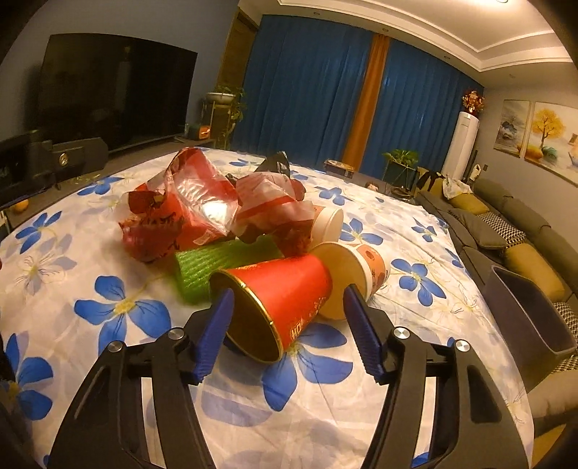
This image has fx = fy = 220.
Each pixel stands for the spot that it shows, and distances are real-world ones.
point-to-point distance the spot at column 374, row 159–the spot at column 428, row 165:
873mm
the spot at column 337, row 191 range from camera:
529mm
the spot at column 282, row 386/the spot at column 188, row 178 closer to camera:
the spot at column 282, row 386
